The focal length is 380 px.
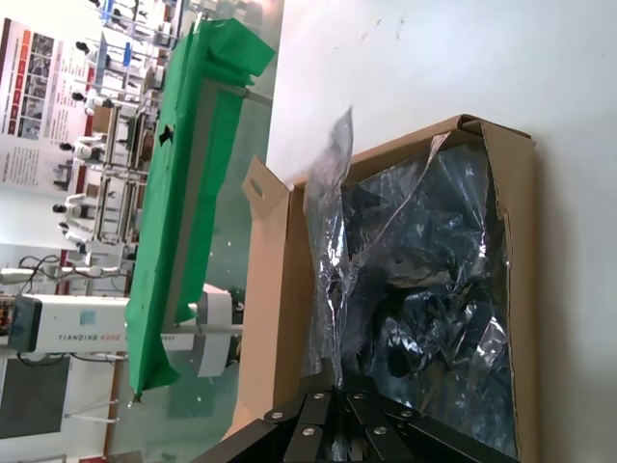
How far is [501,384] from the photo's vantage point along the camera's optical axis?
206mm

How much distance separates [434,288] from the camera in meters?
0.253

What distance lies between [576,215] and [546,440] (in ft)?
0.417

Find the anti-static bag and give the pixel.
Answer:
(334, 240)

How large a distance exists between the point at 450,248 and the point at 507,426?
0.104 meters

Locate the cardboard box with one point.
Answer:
(405, 289)

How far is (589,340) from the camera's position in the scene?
0.200 m

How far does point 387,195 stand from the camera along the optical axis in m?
0.286

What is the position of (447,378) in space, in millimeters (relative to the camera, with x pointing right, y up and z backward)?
(88, -93, -236)

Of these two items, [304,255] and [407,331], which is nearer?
[407,331]

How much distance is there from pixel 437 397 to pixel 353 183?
17.0 centimetres

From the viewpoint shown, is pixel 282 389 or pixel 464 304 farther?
pixel 282 389

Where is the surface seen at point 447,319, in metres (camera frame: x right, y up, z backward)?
(0.090, -0.058, -0.242)

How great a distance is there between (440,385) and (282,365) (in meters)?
0.172

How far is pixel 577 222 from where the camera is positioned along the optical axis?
8.32 inches

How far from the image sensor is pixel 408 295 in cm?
27.1

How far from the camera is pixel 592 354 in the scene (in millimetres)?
197

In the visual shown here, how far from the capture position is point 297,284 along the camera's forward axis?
378 millimetres

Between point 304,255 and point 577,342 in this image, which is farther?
point 304,255
